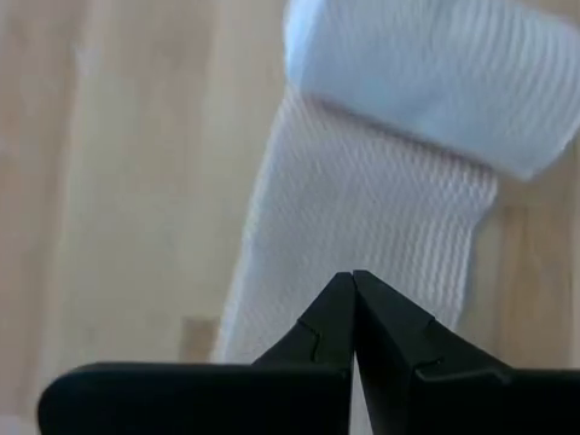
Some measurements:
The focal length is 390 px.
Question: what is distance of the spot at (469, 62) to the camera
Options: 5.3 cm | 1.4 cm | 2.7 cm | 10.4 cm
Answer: 10.4 cm

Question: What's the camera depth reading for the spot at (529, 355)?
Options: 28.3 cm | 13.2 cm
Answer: 13.2 cm

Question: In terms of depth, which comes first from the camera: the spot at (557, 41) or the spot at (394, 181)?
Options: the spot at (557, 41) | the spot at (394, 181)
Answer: the spot at (557, 41)

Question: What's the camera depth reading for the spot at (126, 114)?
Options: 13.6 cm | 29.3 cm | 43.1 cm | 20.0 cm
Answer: 13.6 cm

